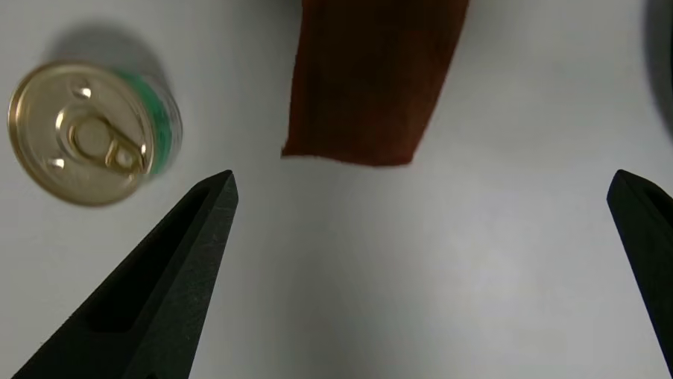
**Would you say pixel x=45, y=253 is behind the cloth at x=372, y=47, depth-wise, from the camera's view?**
yes

**Measured from the camera, is pixel x=44, y=221 farther than the tin can at x=94, y=132?**
yes

**how far away is pixel x=395, y=74 from the cloth at x=372, y=47**
~1.5 cm

**For this image, determine the depth of pixel x=434, y=68.**
~21.2 cm

**Could you estimate how far pixel x=395, y=74 is from the camera?**
~20.7 cm

**44 cm — is pixel x=593, y=328 closer than that to the camera?**
yes

**How far into the scene is pixel x=581, y=110, counting from the camera?**
~23.9 cm

